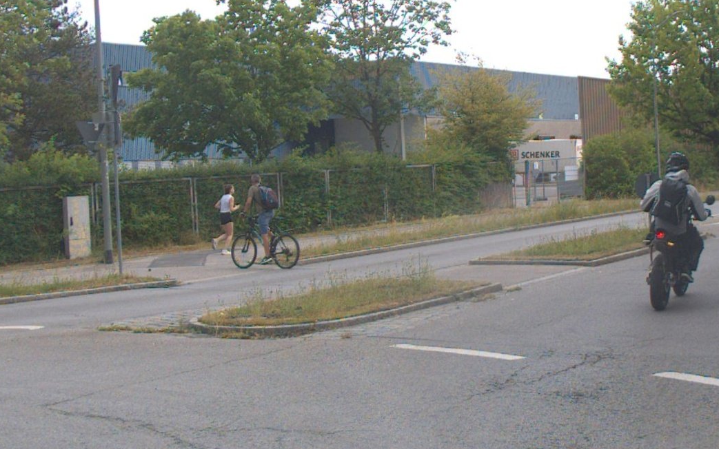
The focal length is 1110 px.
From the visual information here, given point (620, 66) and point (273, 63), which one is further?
point (620, 66)

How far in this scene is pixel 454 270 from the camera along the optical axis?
18924mm

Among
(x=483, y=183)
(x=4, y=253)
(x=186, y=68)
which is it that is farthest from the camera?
(x=483, y=183)

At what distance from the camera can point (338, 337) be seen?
1226cm

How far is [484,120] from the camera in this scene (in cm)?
4072

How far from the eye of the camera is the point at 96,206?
1110 inches

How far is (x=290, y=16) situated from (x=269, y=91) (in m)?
2.28

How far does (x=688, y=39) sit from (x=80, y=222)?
35.8 m

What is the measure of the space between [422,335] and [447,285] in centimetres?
405

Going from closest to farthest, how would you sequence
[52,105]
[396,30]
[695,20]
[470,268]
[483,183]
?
[470,268] < [396,30] < [483,183] < [52,105] < [695,20]

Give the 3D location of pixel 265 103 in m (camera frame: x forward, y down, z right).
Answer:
(32.44, -3.37, -2.76)

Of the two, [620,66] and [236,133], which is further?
[620,66]

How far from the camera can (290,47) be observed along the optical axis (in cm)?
3278

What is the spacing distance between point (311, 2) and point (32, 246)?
1115cm

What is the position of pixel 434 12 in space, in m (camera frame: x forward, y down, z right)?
(36.91, -6.77, 2.52)

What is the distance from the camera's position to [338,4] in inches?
1451

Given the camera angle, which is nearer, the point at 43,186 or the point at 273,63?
the point at 43,186

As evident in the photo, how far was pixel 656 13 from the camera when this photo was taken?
5361cm

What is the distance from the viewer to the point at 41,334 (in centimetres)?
1384

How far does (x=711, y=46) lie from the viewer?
55.3 m

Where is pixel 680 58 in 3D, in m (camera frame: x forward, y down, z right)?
(55.46, -7.93, 16.05)

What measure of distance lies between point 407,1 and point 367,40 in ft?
14.9

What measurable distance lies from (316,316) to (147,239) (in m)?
16.4
